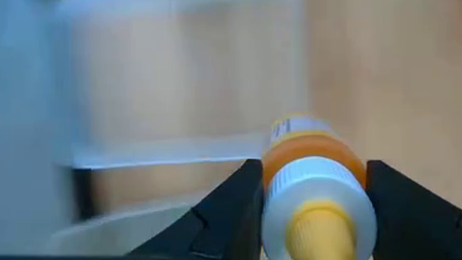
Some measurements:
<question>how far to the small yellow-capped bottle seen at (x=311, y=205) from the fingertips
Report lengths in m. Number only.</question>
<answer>0.020</answer>
